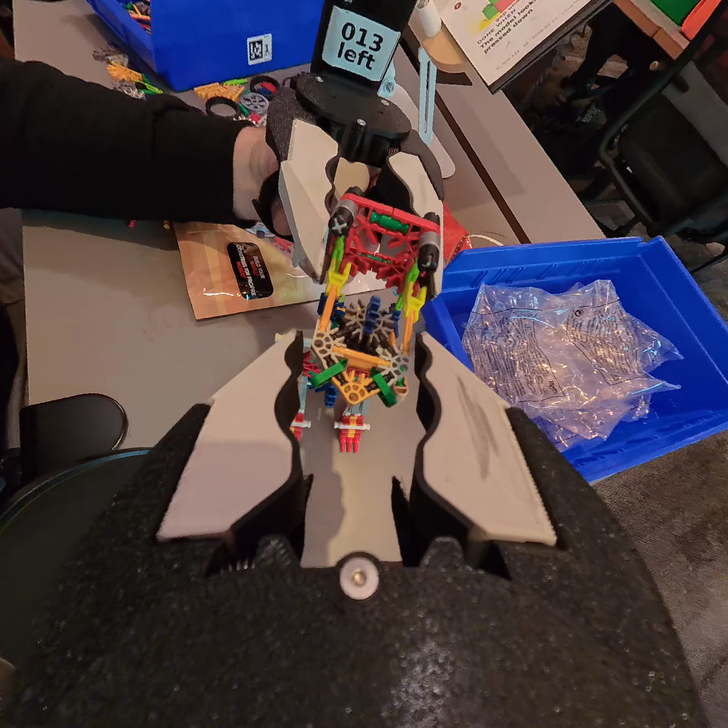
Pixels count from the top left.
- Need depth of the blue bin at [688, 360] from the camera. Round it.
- roughly 37 centimeters
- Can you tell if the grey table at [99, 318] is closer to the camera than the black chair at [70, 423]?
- nope
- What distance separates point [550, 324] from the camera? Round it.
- roughly 36 centimeters
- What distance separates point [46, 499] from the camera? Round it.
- roughly 16 centimeters
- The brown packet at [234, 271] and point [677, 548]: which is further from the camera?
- point [677, 548]
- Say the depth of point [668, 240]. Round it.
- roughly 193 centimeters
